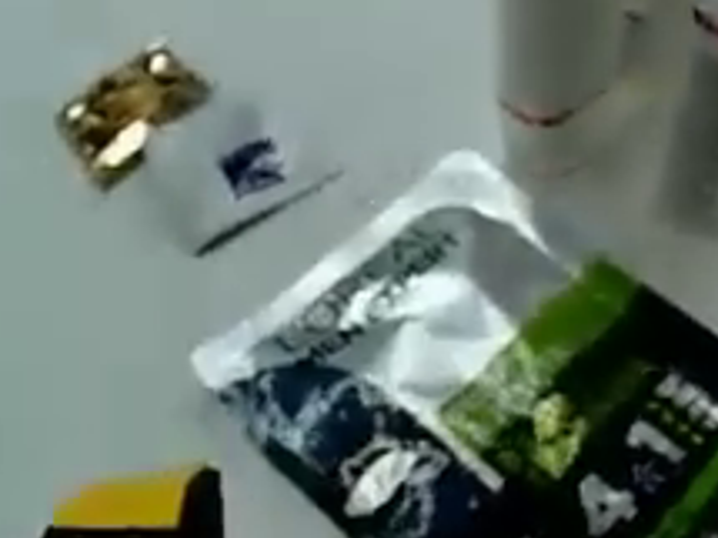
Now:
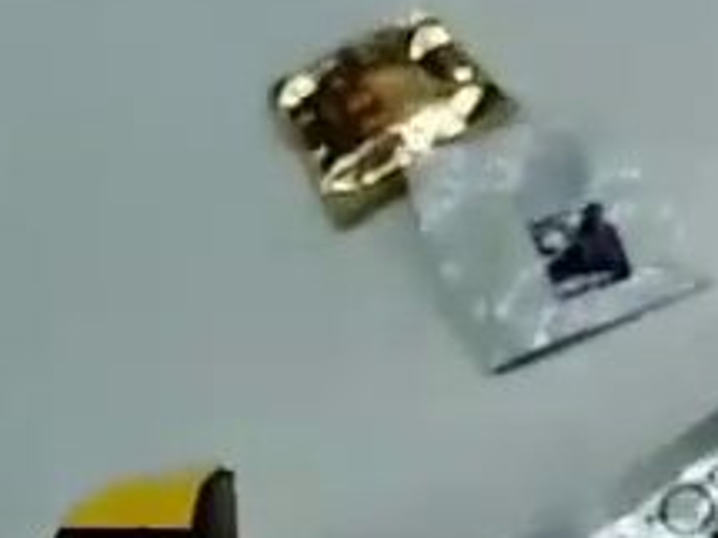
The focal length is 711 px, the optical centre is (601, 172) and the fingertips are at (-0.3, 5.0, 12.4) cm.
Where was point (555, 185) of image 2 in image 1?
[239, 134]
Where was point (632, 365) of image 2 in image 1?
[287, 232]
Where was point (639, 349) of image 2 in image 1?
[292, 221]
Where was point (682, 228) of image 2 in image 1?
[323, 143]
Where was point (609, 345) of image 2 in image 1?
[272, 223]
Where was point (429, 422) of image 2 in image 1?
[156, 300]
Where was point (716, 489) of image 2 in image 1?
[340, 299]
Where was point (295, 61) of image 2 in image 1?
[73, 93]
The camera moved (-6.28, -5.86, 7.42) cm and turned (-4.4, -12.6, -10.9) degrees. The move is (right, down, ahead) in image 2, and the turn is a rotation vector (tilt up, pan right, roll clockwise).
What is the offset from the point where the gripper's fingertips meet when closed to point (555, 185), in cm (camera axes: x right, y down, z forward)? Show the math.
In image 1: (239, 134)
Lens distortion: too large to triangulate
Depth by eye: about 19.2 cm
Right of the camera = (x - centre x) * depth / focal length = (555 - 601) * 19.2 / 711 = -1.2 cm
Down from the camera = (y - centre y) * depth / focal length = (185 - 172) * 19.2 / 711 = 0.4 cm
Offset = (right, down, depth) - fingertips = (-1.2, 0.4, 19.2) - (-0.3, 5.0, 12.4) = (-0.9, -4.6, 6.8) cm
Is that point where the fingertips would close? no
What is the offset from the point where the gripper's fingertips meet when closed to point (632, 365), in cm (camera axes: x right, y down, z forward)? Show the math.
In image 1: (287, 232)
Lens distortion: noticeable, but triangulation still works here
With the camera's turn undone = (287, 232) rotated by (4.4, 12.6, 10.9) degrees = (459, 133)
Disparity in y = 133 - 365 = -232 px
Pixels from centre = 133 - 172 = -39 px
Depth = (focal length * move down - pixels from centre * move ahead) / disparity = (711 * (-5.86) - (-39) * 7.42) / (-232) = (-4166.46 - (-289.38)) / (-232) = -3877.08 / (-232) = 16.7 cm
Right of the camera: about 0.8 cm
Down from the camera: about 4.7 cm
Offset = (right, down, depth) - fingertips = (0.8, 4.7, 16.7) - (-0.3, 5.0, 12.4) = (1.1, -0.3, 4.3) cm
Is that point where the fingertips would close? no
